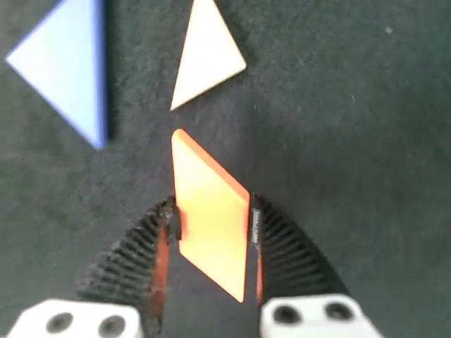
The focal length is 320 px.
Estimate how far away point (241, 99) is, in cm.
14.0
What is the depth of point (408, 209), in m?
0.165
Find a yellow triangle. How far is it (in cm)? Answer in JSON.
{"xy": [212, 58], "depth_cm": 12.7}
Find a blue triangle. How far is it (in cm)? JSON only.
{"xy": [60, 58], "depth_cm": 12.4}
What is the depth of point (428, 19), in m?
0.128
